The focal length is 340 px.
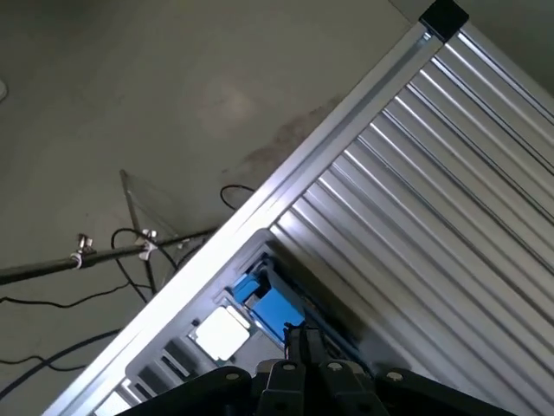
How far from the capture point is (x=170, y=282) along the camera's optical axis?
0.356m

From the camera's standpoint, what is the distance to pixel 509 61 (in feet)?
1.183

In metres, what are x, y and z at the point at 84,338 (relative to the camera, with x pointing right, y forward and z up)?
(-0.685, 1.203, -0.451)

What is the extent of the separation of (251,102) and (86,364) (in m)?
1.104

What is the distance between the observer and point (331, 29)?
123.8 cm

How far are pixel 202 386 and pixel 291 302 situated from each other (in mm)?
111

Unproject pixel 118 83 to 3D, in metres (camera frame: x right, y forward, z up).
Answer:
(-0.584, 1.246, 0.473)

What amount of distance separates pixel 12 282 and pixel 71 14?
4.195 ft

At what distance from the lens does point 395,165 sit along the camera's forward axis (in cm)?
36.0

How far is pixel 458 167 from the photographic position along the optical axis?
360mm

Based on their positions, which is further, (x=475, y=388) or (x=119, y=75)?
(x=119, y=75)

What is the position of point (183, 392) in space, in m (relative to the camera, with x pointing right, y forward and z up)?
(-0.025, 0.091, -0.048)

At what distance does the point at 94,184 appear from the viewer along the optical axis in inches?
48.36

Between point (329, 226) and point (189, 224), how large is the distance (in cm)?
92.5

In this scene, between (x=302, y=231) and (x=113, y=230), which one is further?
(x=113, y=230)

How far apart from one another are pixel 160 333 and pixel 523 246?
0.390 metres

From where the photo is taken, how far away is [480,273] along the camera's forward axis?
35.6cm

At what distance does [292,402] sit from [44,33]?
1632mm

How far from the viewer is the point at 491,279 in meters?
0.356

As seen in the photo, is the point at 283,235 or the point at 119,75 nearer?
the point at 283,235

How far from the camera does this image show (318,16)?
1243 mm
